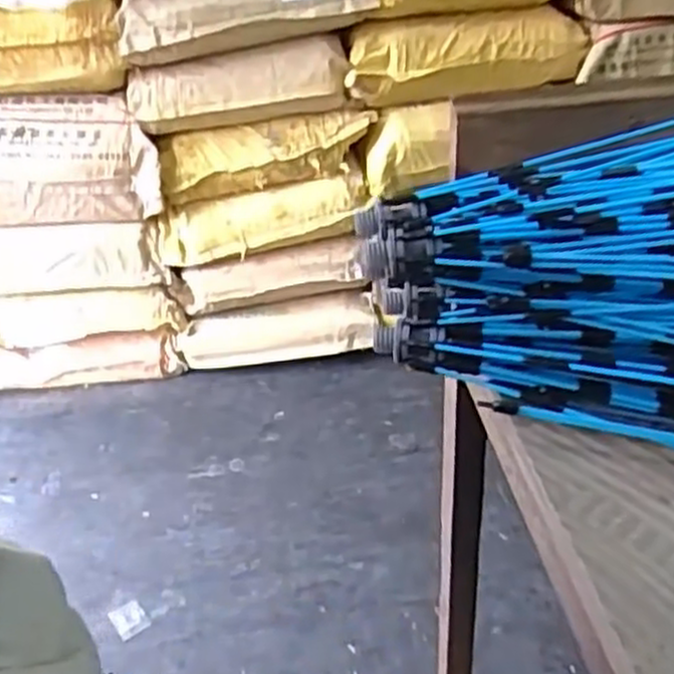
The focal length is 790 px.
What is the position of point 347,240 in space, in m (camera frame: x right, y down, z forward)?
(0.018, -0.188, 1.521)

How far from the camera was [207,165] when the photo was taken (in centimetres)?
143.7

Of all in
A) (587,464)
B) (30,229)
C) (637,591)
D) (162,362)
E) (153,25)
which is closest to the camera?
(637,591)

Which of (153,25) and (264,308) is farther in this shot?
(264,308)

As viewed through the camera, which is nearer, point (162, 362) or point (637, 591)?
point (637, 591)

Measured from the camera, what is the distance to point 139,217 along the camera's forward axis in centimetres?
145.2

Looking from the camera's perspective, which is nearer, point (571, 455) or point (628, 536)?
point (628, 536)

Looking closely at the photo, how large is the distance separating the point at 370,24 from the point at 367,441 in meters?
0.746

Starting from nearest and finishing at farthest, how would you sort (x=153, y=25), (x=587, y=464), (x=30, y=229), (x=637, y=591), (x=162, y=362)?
(x=637, y=591)
(x=587, y=464)
(x=153, y=25)
(x=30, y=229)
(x=162, y=362)

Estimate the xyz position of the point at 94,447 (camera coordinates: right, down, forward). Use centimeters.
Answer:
(-45.6, 20.7, 147.6)

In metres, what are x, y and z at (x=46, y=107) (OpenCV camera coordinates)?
(-0.504, -0.398, 1.343)

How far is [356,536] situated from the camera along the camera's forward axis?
4.218 ft

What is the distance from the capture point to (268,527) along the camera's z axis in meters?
1.314

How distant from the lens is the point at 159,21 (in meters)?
1.261

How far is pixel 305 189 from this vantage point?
1.469 m

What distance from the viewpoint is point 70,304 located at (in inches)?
58.91

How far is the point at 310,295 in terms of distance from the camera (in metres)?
1.570

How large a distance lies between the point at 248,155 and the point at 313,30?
0.245m

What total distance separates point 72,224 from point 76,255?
59 mm

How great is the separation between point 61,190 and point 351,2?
596 mm

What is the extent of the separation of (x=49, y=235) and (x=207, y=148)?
1.103 feet

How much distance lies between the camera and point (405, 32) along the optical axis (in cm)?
135.7

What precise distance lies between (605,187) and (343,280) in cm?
116.4
